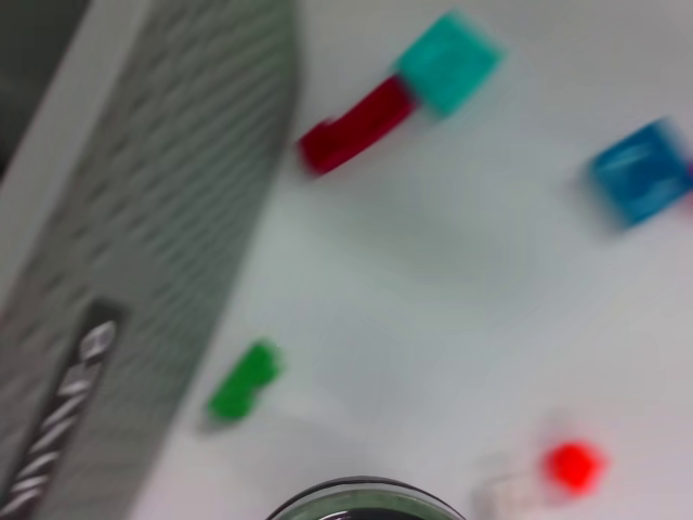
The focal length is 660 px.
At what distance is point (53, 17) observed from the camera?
0.968 feet

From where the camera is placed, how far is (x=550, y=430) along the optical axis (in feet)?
0.820

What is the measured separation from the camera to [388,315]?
0.263 meters

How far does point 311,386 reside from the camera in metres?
0.258

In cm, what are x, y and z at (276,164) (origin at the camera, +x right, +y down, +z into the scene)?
(-2.5, -4.0, 26.3)

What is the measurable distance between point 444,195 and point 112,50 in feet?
0.583

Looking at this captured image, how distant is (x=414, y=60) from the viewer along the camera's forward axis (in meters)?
0.274

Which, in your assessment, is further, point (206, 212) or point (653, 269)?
point (653, 269)

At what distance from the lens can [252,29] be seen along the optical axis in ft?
0.630

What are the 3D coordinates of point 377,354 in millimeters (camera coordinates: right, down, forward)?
(15, 36, 260)

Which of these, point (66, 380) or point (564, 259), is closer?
point (66, 380)

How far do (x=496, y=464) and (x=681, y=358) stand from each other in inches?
3.21

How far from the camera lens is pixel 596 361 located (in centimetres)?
25.5

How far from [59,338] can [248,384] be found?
0.360ft

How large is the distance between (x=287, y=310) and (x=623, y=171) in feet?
0.468

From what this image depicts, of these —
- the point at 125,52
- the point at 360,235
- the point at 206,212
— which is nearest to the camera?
the point at 125,52

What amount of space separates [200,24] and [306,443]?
16.0cm

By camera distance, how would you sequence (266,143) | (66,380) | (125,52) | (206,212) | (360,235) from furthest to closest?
(360,235), (266,143), (206,212), (66,380), (125,52)

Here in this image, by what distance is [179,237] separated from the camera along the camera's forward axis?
0.187 metres

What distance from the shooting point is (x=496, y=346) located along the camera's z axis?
0.258 meters

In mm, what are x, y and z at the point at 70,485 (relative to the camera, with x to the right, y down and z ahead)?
(-71, 59, 176)

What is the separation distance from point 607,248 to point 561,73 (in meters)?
0.078

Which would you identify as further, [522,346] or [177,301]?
[522,346]
